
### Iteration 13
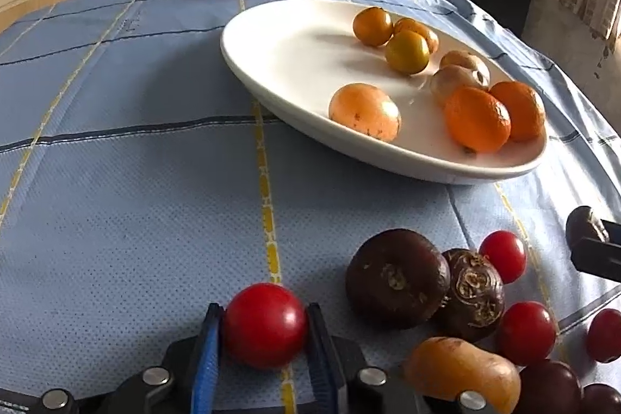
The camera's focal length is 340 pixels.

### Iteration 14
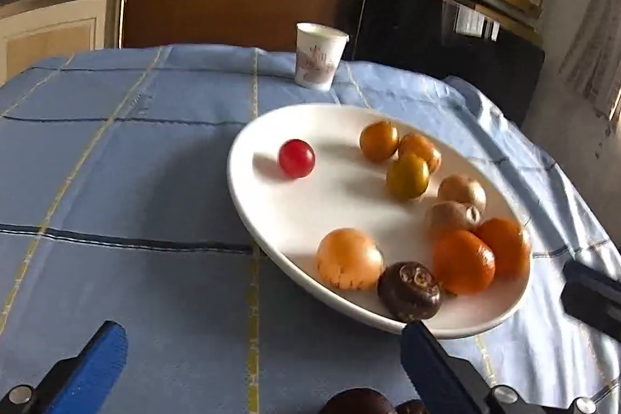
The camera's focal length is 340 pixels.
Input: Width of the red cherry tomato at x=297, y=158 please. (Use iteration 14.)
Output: about 3 centimetres
